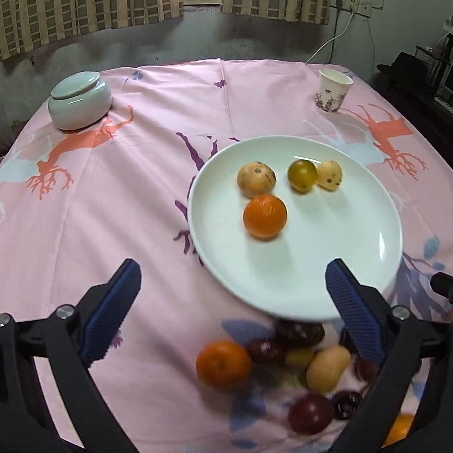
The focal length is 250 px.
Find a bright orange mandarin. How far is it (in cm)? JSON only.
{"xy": [264, 213], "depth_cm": 25.1}
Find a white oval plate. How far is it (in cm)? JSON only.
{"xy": [278, 275], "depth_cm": 24.3}
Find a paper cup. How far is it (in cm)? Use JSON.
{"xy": [335, 84], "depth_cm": 41.8}
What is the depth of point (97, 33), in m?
0.83
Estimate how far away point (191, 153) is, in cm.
37.0
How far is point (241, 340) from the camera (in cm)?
20.2
